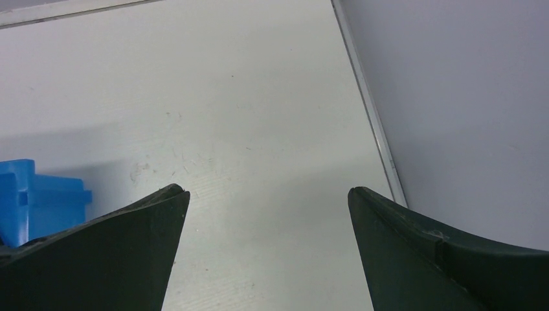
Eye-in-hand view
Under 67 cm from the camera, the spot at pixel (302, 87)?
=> Yep.
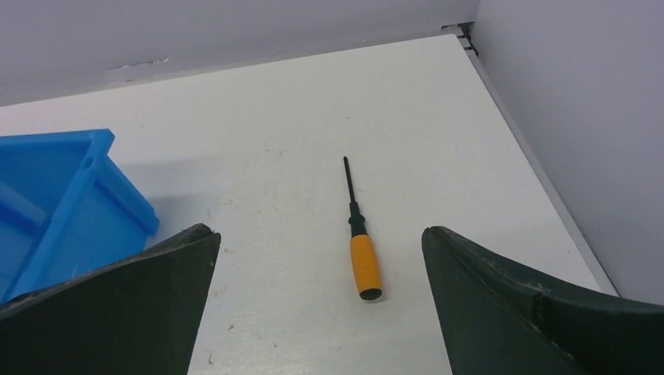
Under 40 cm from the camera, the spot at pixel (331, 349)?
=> Yep.
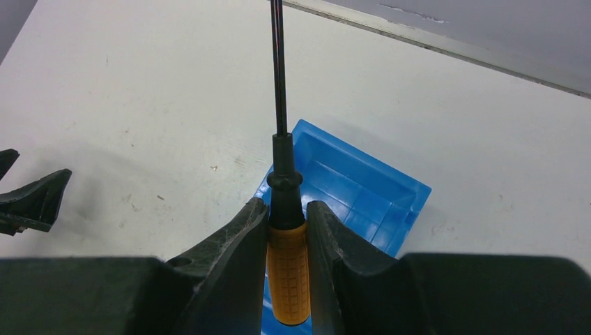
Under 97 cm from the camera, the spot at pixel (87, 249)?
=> Yep.
